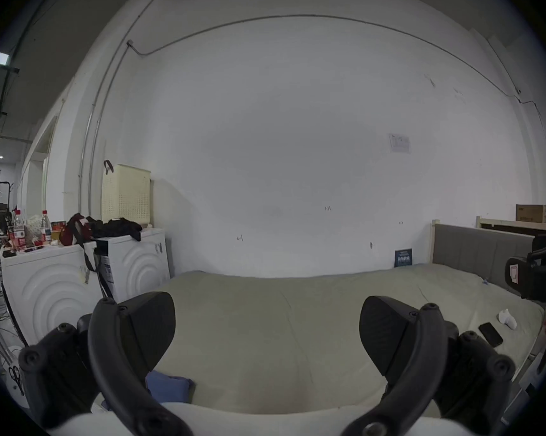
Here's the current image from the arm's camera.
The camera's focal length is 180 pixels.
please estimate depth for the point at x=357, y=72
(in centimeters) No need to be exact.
It's roughly 114cm from the lens.
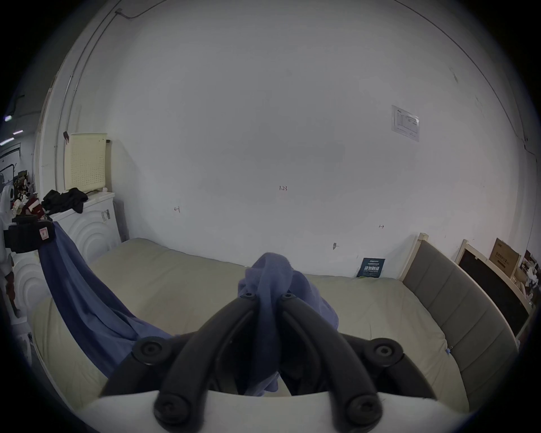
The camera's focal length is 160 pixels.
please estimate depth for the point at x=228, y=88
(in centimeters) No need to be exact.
It's roughly 66cm from the lens.
